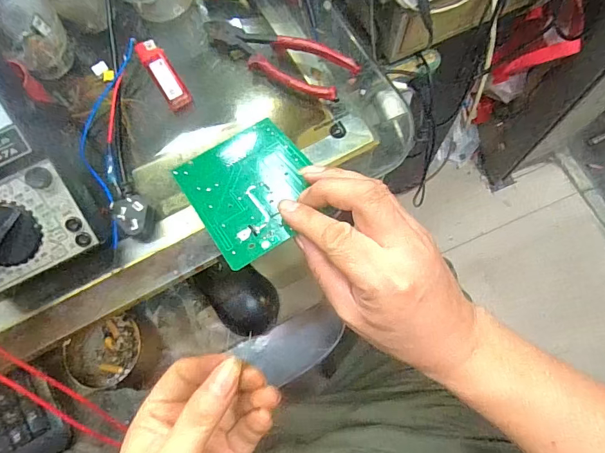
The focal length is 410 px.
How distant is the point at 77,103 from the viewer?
1.491 ft

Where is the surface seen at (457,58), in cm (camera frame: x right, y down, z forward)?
(22.8, -24.7, 60.6)

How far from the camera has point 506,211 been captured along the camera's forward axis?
4.122 feet

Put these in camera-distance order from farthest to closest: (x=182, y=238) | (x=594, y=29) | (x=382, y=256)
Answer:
1. (x=594, y=29)
2. (x=182, y=238)
3. (x=382, y=256)

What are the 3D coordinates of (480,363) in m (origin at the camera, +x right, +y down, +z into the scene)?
(0.120, 0.092, 0.279)

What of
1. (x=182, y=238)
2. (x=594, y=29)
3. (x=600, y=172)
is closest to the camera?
(x=182, y=238)

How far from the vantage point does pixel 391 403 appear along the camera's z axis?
0.49 metres

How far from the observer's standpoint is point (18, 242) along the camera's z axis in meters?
0.30

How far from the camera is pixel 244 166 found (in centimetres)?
32.2

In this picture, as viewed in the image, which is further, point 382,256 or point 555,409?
point 555,409

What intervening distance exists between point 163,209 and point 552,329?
1208mm

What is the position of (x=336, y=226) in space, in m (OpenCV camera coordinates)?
(0.021, 0.000, 0.256)

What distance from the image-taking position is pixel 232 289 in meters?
0.42

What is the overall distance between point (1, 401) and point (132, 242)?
0.23 meters

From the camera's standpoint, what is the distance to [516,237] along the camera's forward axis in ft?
4.04

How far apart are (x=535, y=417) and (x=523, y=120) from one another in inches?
36.98

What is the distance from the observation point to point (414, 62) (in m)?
0.58

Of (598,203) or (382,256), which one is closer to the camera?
(382,256)

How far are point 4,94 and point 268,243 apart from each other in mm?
204

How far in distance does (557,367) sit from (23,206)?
39.7cm

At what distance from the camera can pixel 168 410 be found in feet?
0.88

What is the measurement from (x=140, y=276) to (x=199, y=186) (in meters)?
0.09
